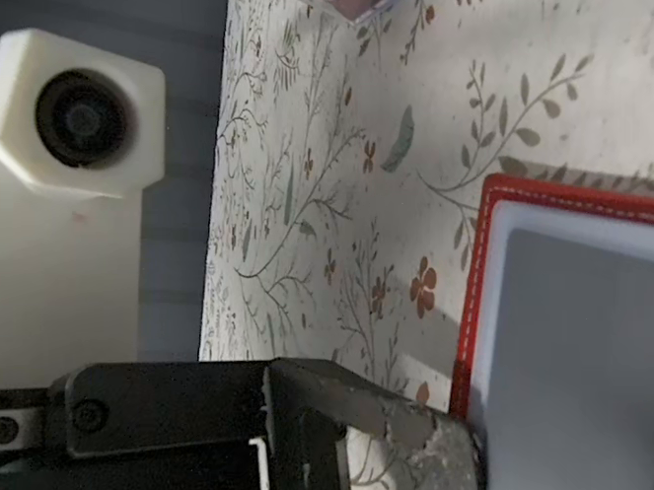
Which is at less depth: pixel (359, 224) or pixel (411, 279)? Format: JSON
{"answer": "pixel (411, 279)"}

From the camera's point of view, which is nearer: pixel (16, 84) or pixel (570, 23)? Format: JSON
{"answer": "pixel (570, 23)"}

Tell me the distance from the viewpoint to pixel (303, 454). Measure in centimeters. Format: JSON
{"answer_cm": 18}

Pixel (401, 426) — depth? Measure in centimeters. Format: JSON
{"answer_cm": 15}

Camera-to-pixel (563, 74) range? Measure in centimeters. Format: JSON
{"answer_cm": 13}

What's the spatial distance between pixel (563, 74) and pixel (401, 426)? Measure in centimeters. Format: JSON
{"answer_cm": 8}

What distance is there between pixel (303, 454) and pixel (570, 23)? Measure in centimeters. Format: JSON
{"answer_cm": 12}

